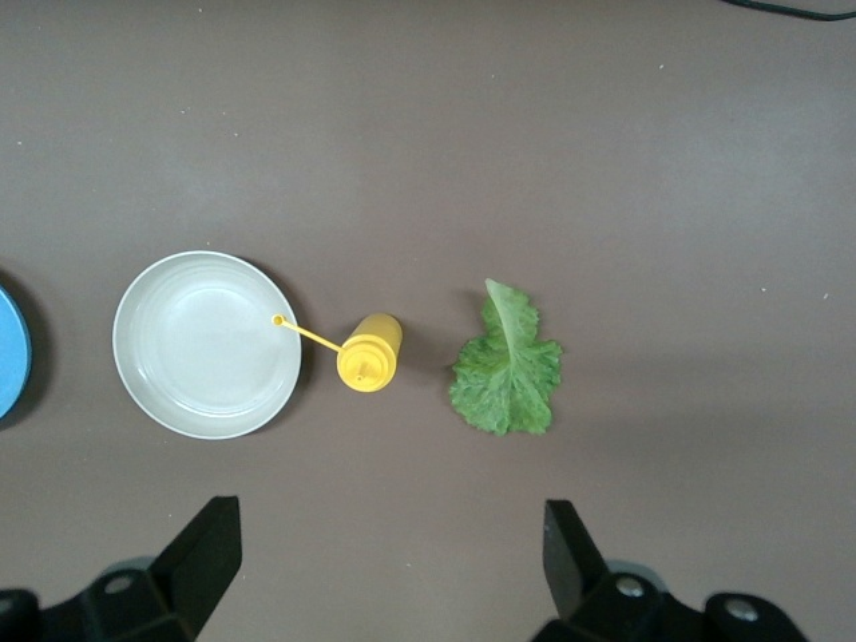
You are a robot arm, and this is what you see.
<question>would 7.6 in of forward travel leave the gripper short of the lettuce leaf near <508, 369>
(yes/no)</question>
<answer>Yes</answer>
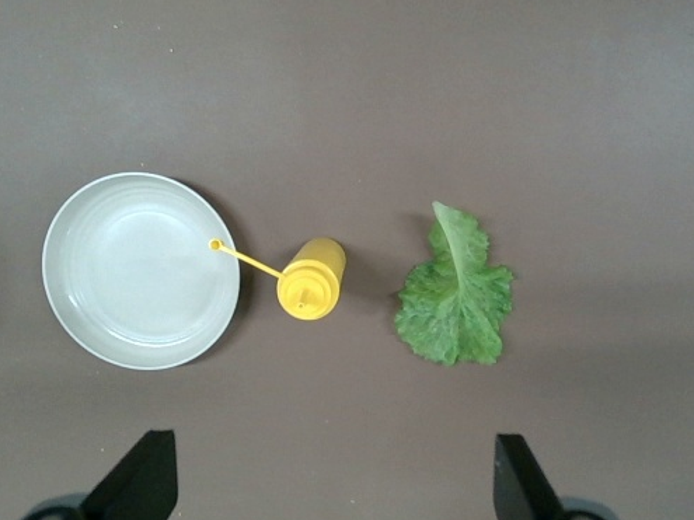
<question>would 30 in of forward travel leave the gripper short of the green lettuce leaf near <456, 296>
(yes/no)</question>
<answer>No</answer>
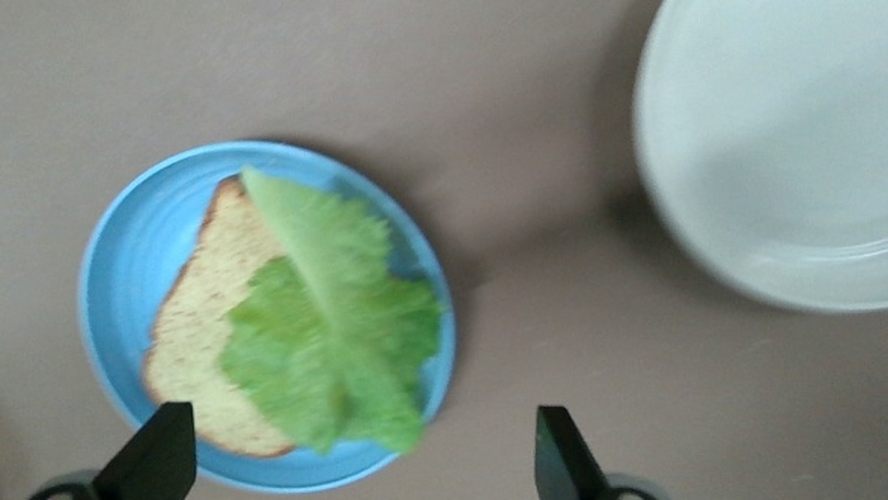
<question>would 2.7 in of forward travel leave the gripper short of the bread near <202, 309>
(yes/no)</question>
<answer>Yes</answer>
